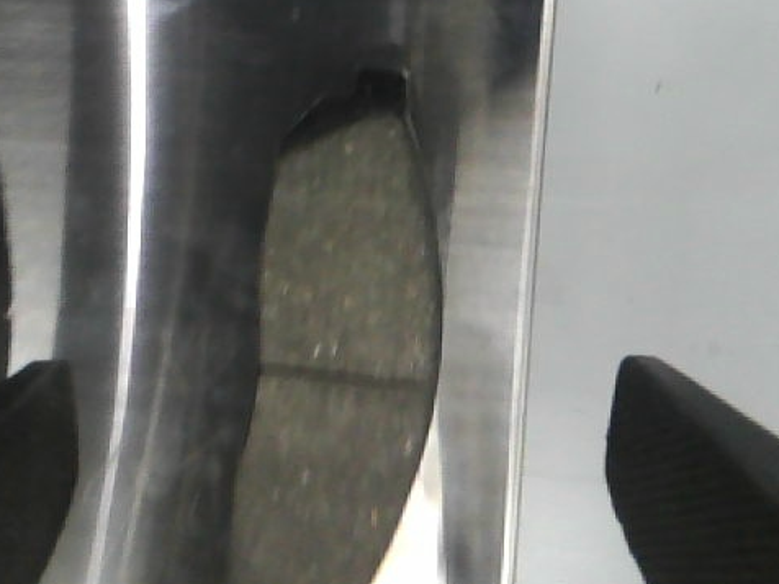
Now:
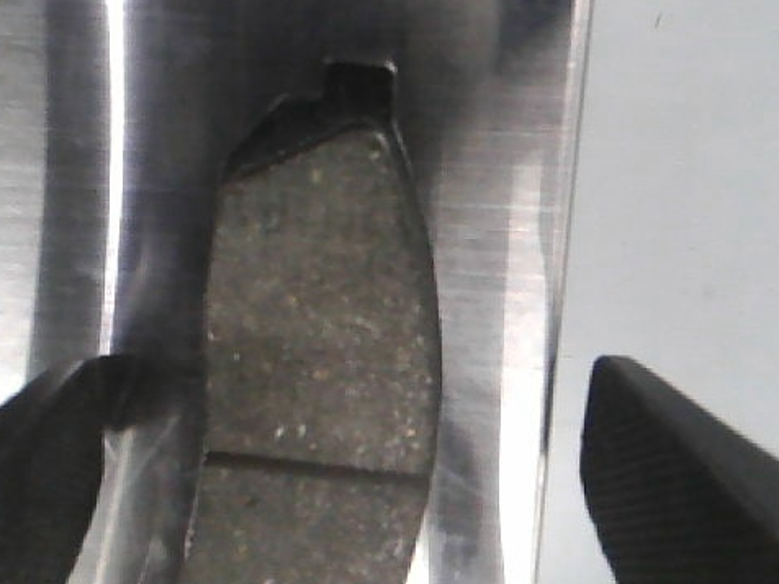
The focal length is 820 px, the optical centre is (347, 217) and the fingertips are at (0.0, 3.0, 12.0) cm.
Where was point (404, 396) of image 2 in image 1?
[412, 320]
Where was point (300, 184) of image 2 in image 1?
[336, 155]
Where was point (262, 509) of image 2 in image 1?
[302, 413]
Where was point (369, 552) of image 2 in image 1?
[385, 449]
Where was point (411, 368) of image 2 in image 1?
[418, 299]
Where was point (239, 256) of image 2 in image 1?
[289, 211]
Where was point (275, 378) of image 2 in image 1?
[314, 307]
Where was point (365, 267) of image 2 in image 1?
[384, 219]
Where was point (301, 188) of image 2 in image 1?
[337, 158]
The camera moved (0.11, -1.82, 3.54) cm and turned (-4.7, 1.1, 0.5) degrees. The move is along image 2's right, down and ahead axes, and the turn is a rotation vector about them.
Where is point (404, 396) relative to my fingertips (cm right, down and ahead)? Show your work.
Match in image 1: (412, 320)
Lens distortion: small
With the camera's turn undone = (412, 320) rotated by (4.7, -1.1, -0.5) degrees = (396, 252)
Shift in y = 252 - 396 = -144 px
Pixels from centre = 252 - 217 = 35 px
Depth = (focal length * move down - pixels from centre * move ahead) / shift = (820 * (-1.82) - 35 * 3.54) / (-144) = (-1492.4 - 123.9) / (-144) = -1616.3 / (-144) = 11.2 cm
Right of the camera = (x - centre x) * depth / focal length = (404 - 347) * 11.2 / 820 = 0.8 cm
Down from the camera = (y - centre y) * depth / focal length = (396 - 217) * 11.2 / 820 = 2.4 cm
Offset = (right, down, depth) - fingertips = (0.8, 2.4, 11.2) - (0.0, 3.0, 12.0) = (0.8, -0.6, -0.8) cm
Would closing now pinch that exact spot? yes
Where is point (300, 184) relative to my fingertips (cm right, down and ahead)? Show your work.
Match in image 1: (336, 155)
Lens distortion: small
With the camera's turn undone = (336, 155) rotated by (4.7, -1.1, -0.5) degrees = (319, 87)
Shift in y = 87 - 184 = -97 px
Pixels from centre = 87 - 217 = -130 px
Depth = (focal length * move down - pixels from centre * move ahead) / shift = (820 * (-1.82) - (-130) * 3.54) / (-97) = (-1492.4 - (-460.2)) / (-97) = -1032.2 / (-97) = 10.6 cm
Right of the camera = (x - centre x) * depth / focal length = (300 - 347) * 10.6 / 820 = -0.6 cm
Down from the camera = (y - centre y) * depth / focal length = (184 - 217) * 10.6 / 820 = -0.4 cm
Offset = (right, down, depth) - fingertips = (-0.6, -0.4, 10.6) - (0.0, 3.0, 12.0) = (-0.6, -3.4, -1.4) cm
Would closing now pinch that exact spot? no
